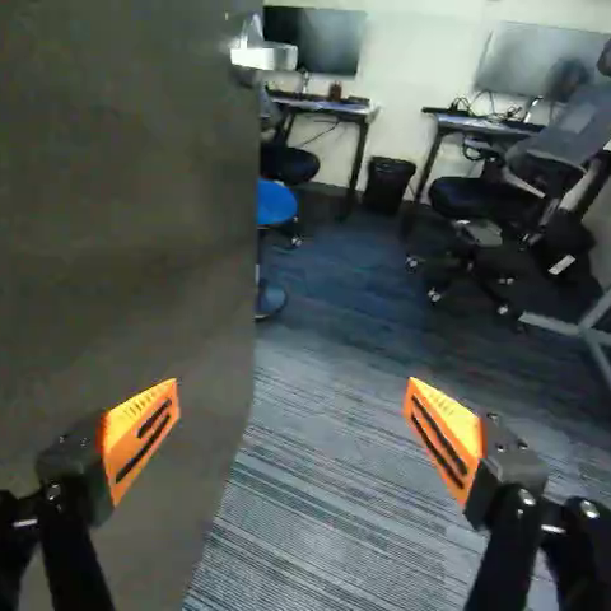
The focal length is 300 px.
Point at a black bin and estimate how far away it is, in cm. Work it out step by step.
Pixel: (387, 185)
Edges: (367, 183), (405, 189)
Apparent size = √((405 - 367)² + (189 - 183)²) = 38 px
Actual size ≈ 31.2 cm
Depth = focal length × actual size / apparent size = 300 × 31.2 / 38 = 246.3 cm
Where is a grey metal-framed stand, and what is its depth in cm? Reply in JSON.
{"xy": [610, 374], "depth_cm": 124.1}
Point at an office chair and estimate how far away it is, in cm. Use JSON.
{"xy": [528, 177], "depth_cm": 144.7}
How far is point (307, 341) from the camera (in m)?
1.396
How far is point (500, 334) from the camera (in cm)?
154.1
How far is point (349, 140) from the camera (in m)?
2.602
